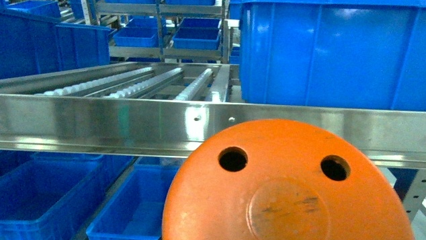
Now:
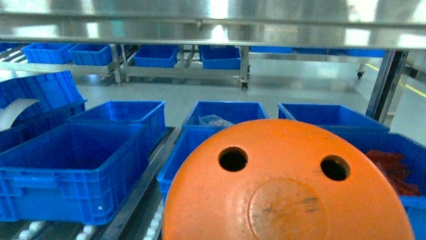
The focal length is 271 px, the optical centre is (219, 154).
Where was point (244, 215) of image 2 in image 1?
moved
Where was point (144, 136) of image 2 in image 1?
[99, 174]
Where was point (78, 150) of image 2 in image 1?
[43, 183]
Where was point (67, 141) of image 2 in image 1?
[31, 177]
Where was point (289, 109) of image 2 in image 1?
hidden
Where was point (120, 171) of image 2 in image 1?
[66, 215]
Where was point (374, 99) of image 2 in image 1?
hidden
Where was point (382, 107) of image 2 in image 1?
hidden
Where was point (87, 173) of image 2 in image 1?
[28, 224]
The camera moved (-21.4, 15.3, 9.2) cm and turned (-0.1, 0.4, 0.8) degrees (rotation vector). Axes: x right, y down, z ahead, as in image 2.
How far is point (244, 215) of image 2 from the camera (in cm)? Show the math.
In image 1: it moved, so can't triangulate
Depth ≈ 7.7 cm
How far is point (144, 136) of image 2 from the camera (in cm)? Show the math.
In image 1: (99, 174)
Lens distortion: small
Corrected for the turn = (99, 174) rotated by (0.1, -0.4, -0.8) degrees = (97, 175)
Shift in x = 97 − 144 = -47 px
Pixels from centre = 97 − 219 = -122 px
Depth = (focal length × move right − pixels from centre × move ahead) / shift = (271 × (-21.4) − (-122) × 9.2) / (-47) = (-5799.4 − (-1122.4)) / (-47) = -4677 / (-47) = 99.5 cm
